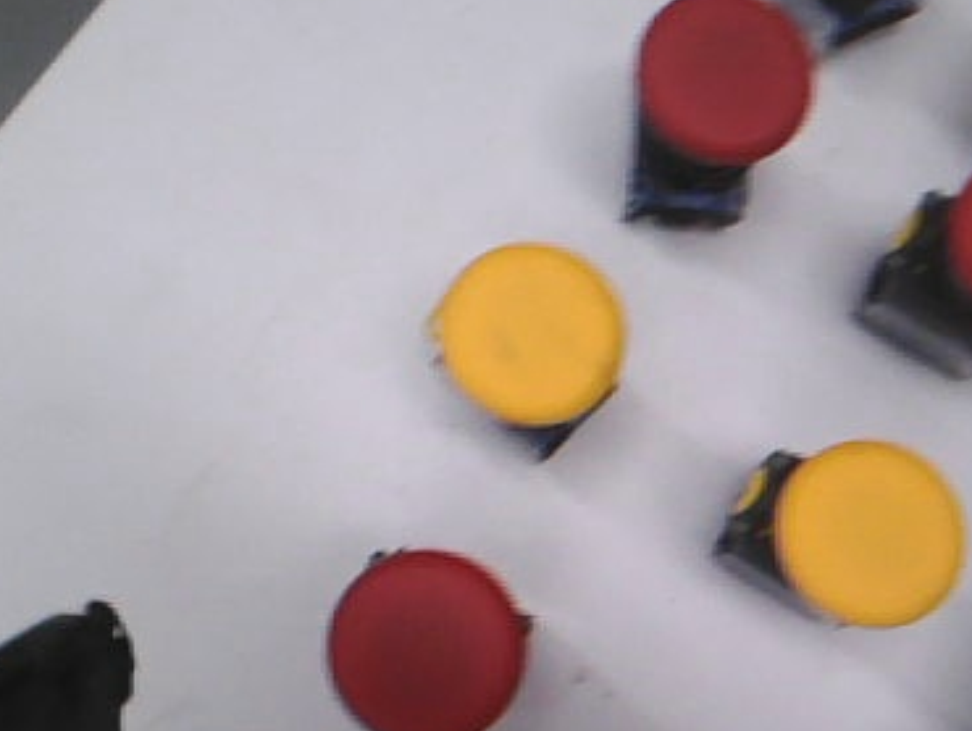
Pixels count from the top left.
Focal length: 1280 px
Teleop here, how wide is the yellow button @ 526,324 so I can set the jaws in cm? No need to be exact. Don't use digits. Four centimetres
What distance is the yellow button @ 526,324 from the camera at in cm? No need to be exact. Don't use digits. Twenty-six centimetres
How much is the distance from the yellow button @ 526,324 to the red button @ 429,635 in cm? No need to be exact. Don't use digits. Six centimetres
I want to know how far the red button @ 429,635 is from the camera. Report lengths in cm. No need to be exact. Don't use digits. Twenty-five centimetres
